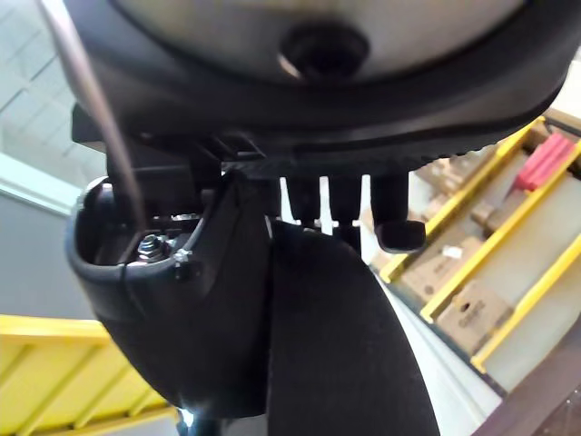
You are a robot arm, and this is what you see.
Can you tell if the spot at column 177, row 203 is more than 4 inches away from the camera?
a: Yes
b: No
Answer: b: No
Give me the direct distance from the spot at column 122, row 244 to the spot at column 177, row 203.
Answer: 0.6 inches
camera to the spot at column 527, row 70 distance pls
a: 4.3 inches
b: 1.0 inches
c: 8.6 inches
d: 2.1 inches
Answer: d: 2.1 inches
